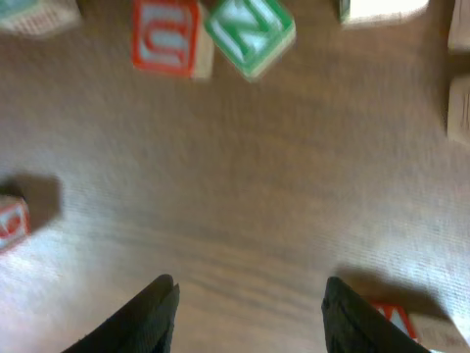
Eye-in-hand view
Distance from the claw tips to the green-faced cube seen at (25, 18) is estimated at 164 millimeters.
